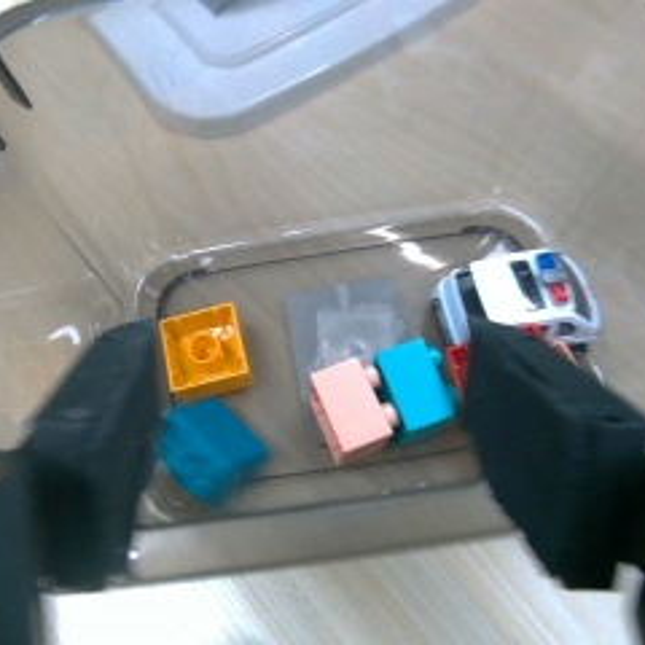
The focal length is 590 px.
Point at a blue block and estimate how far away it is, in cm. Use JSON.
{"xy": [213, 452], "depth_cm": 22.9}
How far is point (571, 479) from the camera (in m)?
0.07
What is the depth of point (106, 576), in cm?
7.7
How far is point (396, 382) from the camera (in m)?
0.21
